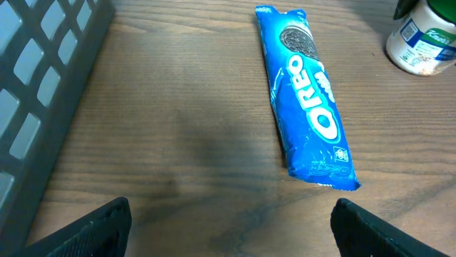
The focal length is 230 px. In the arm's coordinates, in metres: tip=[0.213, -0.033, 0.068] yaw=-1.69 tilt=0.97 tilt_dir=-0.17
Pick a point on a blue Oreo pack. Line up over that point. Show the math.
Blue Oreo pack: pixel (303, 103)
Going straight down, the gripper lands at: (219, 231)
Error right in the picture ≈ 0.066 m
Error up in the picture ≈ 0.096 m
Picture right, in the arm's axes = (cos(yaw), sin(yaw)) = (cos(-1.69), sin(-1.69)) = (-0.119, -0.993)
Picture up, in the arm's axes = (-sin(yaw), cos(yaw)) = (0.993, -0.119)
Move = error right × picture right + error up × picture up = 0.066 × (-0.119, -0.993) + 0.096 × (0.993, -0.119) = (0.087, -0.077) m
Target = tip + move = (0.213, -0.033) + (0.087, -0.077) = (0.300, -0.110) m
Length of the move = √(0.087² + (-0.077)²) = 0.116 m
Lined up already (within 0.02 m)? 0.116 ≥ 0.02, so no
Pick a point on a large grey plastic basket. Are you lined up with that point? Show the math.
Large grey plastic basket: pixel (53, 29)
Going straight down, the gripper lands at: (219, 231)
Error right in the picture ≈ -0.113 m
Error up in the picture ≈ 0.108 m
Picture right, in the arm's axes = (cos(yaw), sin(yaw)) = (cos(-1.69), sin(-1.69)) = (-0.119, -0.993)
Picture up, in the arm's axes = (-sin(yaw), cos(yaw)) = (0.993, -0.119)
Move = error right × picture right + error up × picture up = -0.113 × (-0.119, -0.993) + 0.108 × (0.993, -0.119) = (0.121, 0.099) m
Target = tip + move = (0.213, -0.033) + (0.121, 0.099) = (0.334, 0.066) m
Length of the move = √(0.121² + 0.099²) = 0.156 m
Lined up (within 0.02 m)? 0.156 ≥ 0.02, so no
